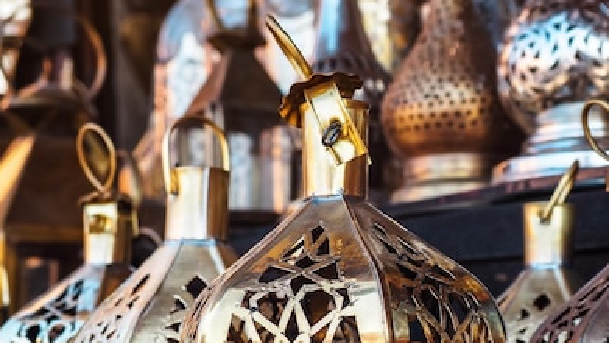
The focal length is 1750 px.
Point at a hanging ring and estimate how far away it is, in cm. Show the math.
Position in the image: (170, 141)
Edges: (162, 166), (220, 128)
Size in pixels = √((220 - 162)² + (166 - 128)²) = 69 px
Physical size ≈ 4.3 cm
Distance from the camera = focal length · physical size / size in pixels = 1750 · 4.3 / 69 = 109.1 cm
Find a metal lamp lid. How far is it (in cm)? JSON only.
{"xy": [343, 300], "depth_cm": 89.8}
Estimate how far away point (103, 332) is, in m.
1.032
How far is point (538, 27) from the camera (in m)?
1.322
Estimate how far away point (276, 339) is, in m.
0.896
